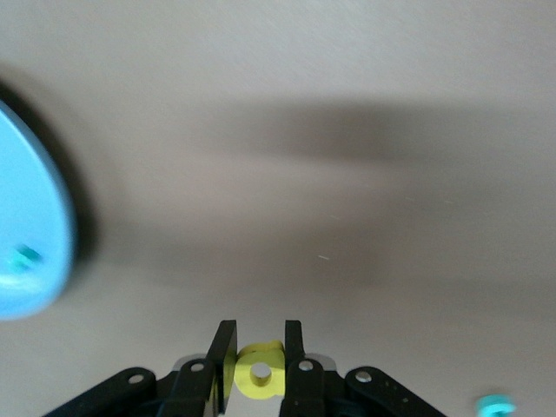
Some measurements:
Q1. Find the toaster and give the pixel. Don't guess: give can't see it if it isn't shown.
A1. can't see it

Q2. Give a pixel on the blue plate, and its distance along the optical axis in mm. Don't guess: give can't see it if it isn't shown.
A2. [29, 201], 246 mm

Q3. Estimate the camera's range to the spot at [233, 375].
A3. about 147 mm

